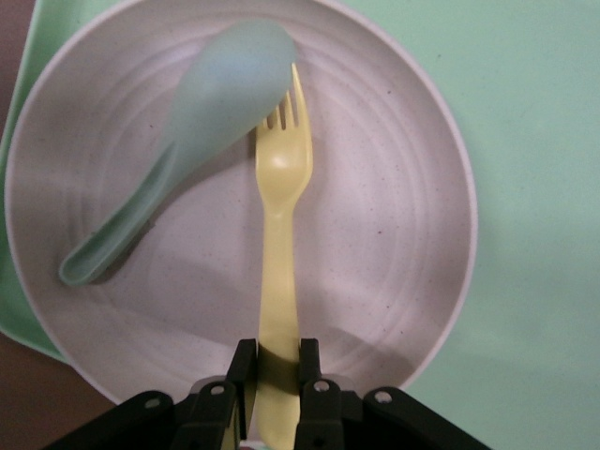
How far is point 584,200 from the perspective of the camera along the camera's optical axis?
163 millimetres

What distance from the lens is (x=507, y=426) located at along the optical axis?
188mm

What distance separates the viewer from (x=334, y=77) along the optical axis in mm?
157

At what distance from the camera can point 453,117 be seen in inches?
6.31

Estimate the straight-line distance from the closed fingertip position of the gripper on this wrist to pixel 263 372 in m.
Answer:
0.01

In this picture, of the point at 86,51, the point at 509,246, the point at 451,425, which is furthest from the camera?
the point at 509,246

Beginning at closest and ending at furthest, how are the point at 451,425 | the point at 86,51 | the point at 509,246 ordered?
1. the point at 451,425
2. the point at 86,51
3. the point at 509,246

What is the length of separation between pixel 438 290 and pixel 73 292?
0.572ft

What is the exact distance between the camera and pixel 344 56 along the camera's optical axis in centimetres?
15.2

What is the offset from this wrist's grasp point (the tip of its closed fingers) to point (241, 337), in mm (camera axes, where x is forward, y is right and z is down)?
(20, -20, -3)

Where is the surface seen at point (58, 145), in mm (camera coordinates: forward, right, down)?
(160, -108, -36)

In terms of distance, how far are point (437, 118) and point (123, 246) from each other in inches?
6.13

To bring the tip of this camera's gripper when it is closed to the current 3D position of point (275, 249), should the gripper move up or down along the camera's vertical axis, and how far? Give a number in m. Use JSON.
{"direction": "up", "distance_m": 0.050}

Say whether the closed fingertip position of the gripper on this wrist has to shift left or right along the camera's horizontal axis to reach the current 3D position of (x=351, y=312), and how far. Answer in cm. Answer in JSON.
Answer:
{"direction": "right", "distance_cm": 3.5}

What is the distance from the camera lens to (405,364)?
0.563ft

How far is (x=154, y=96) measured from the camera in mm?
163

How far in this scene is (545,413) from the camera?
18.5 cm

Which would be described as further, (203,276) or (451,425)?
(203,276)

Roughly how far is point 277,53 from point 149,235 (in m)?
0.10

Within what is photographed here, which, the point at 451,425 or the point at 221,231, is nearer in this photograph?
the point at 451,425

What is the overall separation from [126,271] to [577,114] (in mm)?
221

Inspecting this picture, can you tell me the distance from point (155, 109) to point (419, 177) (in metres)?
0.12

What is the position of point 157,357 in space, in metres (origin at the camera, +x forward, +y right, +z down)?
(0.183, -0.074, 0.066)

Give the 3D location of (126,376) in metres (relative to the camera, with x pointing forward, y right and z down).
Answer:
(0.175, -0.086, 0.073)

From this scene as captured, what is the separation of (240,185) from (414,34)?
0.332 feet

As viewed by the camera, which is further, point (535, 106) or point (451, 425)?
point (535, 106)

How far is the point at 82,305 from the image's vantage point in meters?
0.18
